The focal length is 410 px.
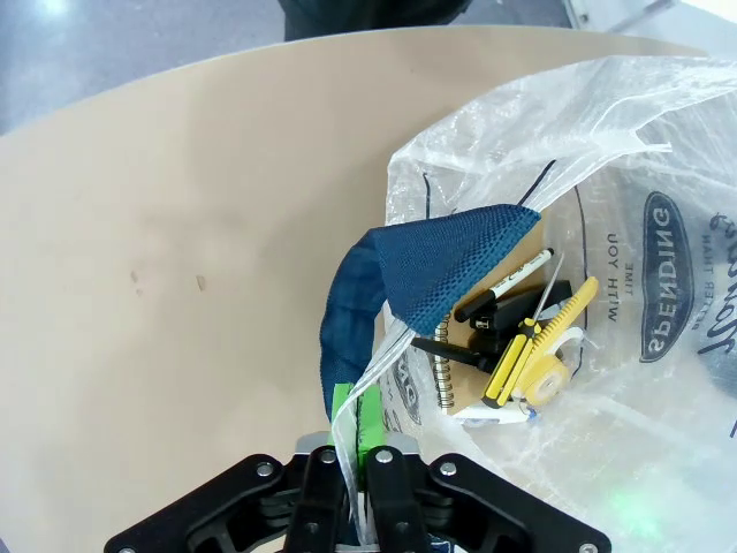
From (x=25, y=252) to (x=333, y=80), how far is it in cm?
22.4

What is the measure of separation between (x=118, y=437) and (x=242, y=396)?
91 mm

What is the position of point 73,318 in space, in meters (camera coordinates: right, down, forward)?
(-0.185, 0.012, 0.207)

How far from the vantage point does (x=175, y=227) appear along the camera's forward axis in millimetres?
218

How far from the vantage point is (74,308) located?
20.6 centimetres

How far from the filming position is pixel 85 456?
8.46 inches

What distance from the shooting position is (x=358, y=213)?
24.4 centimetres

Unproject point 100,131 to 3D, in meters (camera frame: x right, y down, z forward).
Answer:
(-0.167, -0.101, 0.199)

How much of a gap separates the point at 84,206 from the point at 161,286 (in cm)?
7.1

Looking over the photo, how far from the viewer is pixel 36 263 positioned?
0.196m

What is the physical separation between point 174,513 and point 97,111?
0.237 m

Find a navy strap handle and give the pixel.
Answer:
[438,270]

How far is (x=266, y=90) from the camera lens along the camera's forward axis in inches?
8.76

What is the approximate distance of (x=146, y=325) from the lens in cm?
22.0

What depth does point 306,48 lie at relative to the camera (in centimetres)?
22.7
